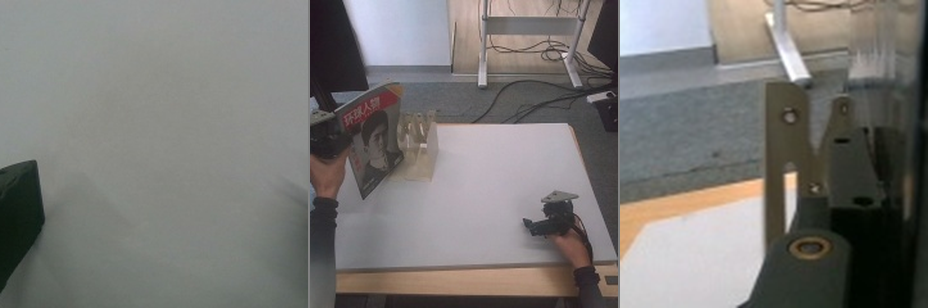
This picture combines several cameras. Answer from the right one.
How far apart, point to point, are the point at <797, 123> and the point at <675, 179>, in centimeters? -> It comes to 121 centimeters.
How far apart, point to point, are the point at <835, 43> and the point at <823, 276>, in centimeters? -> It comes to 199 centimeters.
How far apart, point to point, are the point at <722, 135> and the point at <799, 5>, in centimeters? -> It comes to 93 centimeters.
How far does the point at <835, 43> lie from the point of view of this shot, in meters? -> Estimated at 1.99 meters.
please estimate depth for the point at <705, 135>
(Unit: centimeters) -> About 158 centimeters.
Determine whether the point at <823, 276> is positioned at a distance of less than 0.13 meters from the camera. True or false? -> true
